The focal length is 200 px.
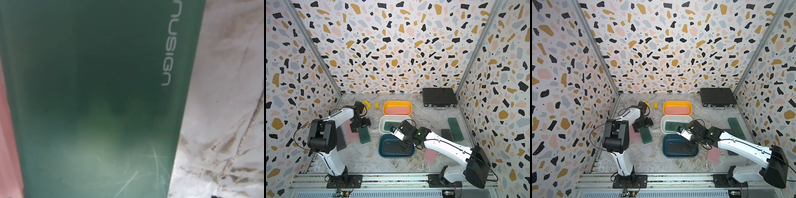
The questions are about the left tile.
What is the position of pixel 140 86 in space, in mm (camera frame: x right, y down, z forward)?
(3, -4, 74)

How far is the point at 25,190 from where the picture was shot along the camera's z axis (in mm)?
87

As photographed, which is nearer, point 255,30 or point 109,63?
point 109,63

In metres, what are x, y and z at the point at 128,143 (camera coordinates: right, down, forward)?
(-0.002, 0.018, 0.084)

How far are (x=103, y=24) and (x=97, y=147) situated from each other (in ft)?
0.151

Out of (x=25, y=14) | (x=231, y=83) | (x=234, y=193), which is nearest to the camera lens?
(x=25, y=14)

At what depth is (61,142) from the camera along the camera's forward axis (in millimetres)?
79

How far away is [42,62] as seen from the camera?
0.215ft

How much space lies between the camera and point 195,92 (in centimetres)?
10.8

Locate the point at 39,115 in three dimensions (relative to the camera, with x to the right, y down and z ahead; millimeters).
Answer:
(-36, 6, 73)

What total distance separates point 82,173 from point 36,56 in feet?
0.166

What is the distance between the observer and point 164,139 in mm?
85

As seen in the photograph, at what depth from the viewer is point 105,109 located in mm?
76

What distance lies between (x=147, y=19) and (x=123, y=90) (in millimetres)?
24

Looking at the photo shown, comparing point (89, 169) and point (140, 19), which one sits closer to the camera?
point (140, 19)

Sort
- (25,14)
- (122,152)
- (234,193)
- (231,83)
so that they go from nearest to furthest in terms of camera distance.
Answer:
(25,14) < (122,152) < (231,83) < (234,193)

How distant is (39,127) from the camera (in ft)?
0.246

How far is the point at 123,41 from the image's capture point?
2.62 inches

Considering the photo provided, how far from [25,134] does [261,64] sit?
0.115 metres

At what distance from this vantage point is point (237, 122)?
0.119 meters

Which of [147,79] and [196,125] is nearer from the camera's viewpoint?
[147,79]
